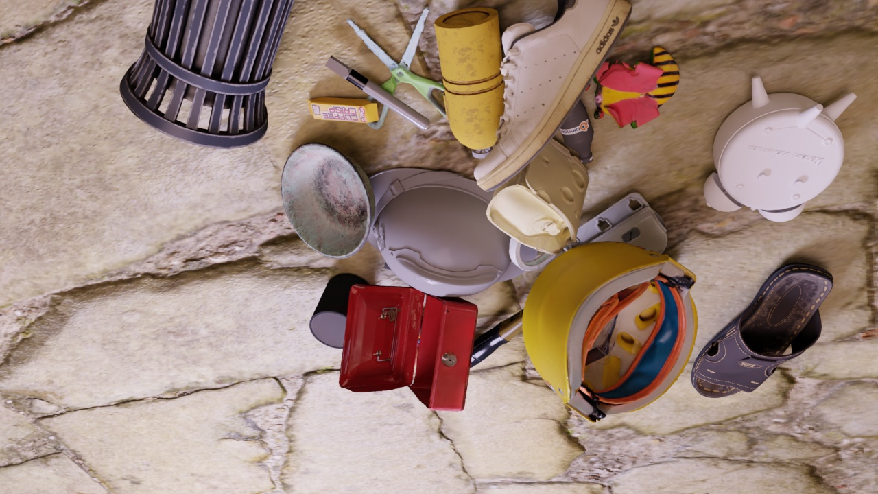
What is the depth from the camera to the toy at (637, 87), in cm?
70.4
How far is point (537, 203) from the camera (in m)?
0.718
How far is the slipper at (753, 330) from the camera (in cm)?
87.1
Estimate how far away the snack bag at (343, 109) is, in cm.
78.6
